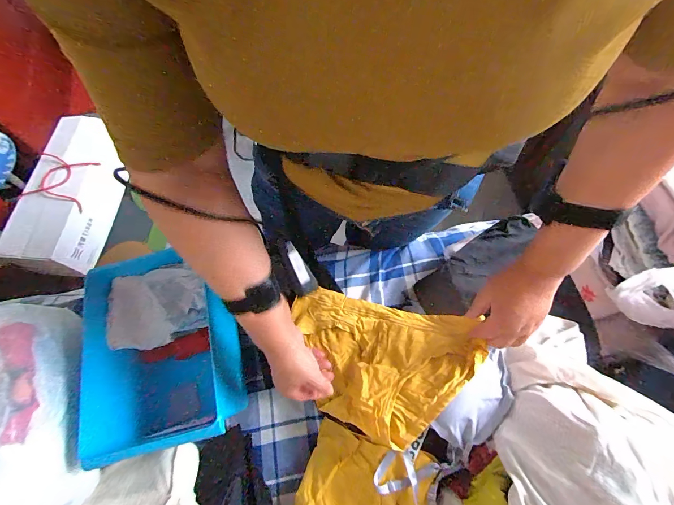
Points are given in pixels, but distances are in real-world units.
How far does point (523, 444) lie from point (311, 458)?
0.979 ft

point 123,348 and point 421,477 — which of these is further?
point 123,348

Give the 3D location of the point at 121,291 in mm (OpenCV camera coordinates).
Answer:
(-341, 62, 521)

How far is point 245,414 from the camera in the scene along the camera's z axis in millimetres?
539

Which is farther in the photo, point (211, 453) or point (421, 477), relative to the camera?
point (211, 453)

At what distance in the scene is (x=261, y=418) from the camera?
0.544 metres

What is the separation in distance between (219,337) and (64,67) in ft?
5.281

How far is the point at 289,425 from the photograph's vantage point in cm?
54.8

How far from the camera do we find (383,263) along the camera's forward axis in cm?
64.1

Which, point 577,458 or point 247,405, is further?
point 247,405

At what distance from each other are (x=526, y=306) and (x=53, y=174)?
1.148 metres

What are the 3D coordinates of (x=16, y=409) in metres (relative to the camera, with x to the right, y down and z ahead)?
(-0.381, 0.187, 0.390)

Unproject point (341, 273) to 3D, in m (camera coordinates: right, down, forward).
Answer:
(0.009, 0.041, 0.631)

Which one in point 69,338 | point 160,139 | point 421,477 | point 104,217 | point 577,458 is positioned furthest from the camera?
point 104,217

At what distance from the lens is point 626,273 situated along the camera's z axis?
21.77 inches

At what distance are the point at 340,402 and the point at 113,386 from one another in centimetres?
33.0

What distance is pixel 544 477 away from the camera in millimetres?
359

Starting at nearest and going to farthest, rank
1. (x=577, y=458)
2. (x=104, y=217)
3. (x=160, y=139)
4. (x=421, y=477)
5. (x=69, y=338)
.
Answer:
(x=160, y=139) < (x=577, y=458) < (x=421, y=477) < (x=69, y=338) < (x=104, y=217)

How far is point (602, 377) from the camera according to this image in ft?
1.461

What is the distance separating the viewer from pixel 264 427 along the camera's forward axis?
0.541 m

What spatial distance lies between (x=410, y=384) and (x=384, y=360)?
0.052 metres

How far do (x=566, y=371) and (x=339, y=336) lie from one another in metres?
0.316

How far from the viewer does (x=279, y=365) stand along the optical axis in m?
0.390
